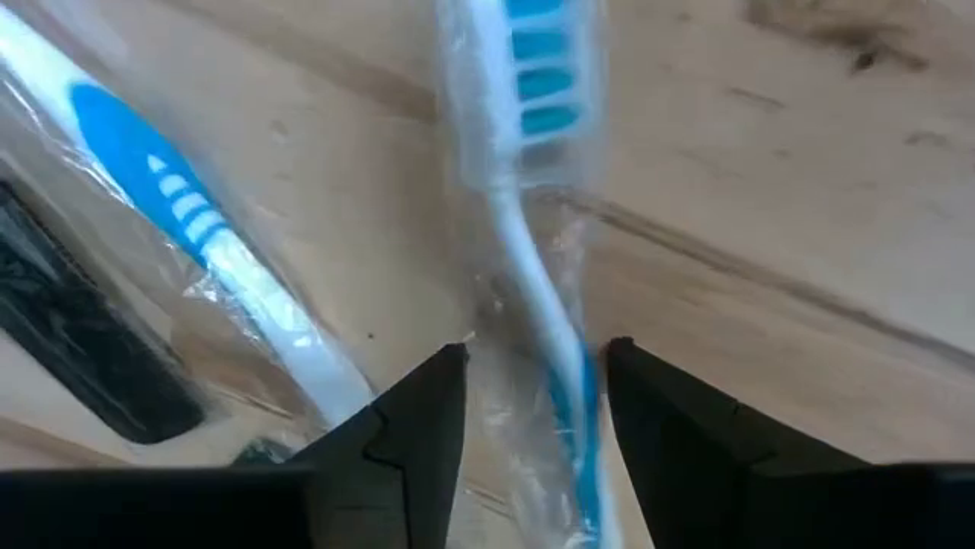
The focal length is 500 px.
camera view, up or down, to get the fingers pointed at the wrapped toothbrush @ (526, 260)
[a] up
[b] down
Answer:
[a]
